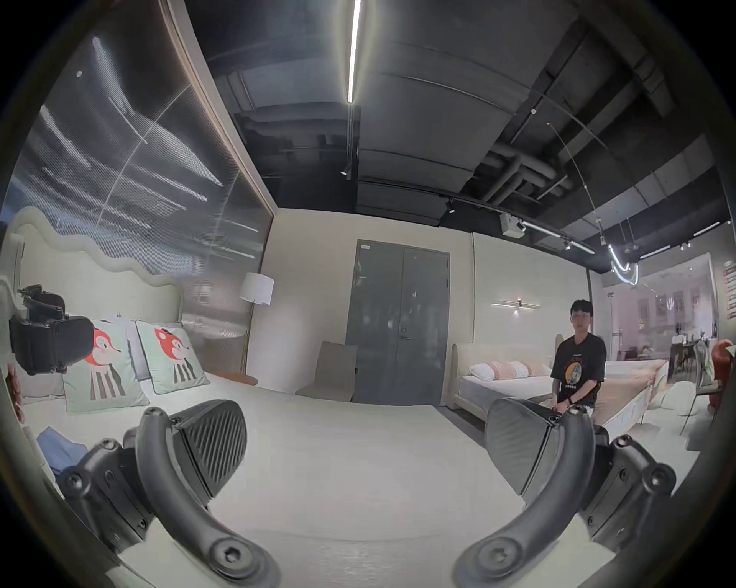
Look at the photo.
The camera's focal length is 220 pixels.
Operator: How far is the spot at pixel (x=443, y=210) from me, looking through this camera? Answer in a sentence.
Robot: The camera is separated from the spot at pixel (x=443, y=210) by 286 cm.
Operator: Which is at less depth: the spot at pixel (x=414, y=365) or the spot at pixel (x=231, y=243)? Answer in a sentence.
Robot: When the spot at pixel (x=414, y=365) and the spot at pixel (x=231, y=243) are compared by distance to the camera, the closer is the spot at pixel (x=231, y=243).
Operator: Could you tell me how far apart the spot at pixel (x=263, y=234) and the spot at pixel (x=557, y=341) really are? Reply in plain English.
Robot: Straight-line distance, the spot at pixel (x=263, y=234) to the spot at pixel (x=557, y=341): 541 cm.
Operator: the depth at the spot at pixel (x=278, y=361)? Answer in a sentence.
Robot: The spot at pixel (x=278, y=361) appears at a camera distance of 273 cm.
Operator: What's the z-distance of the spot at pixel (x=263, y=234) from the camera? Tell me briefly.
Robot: The depth of the spot at pixel (x=263, y=234) is 291 cm.
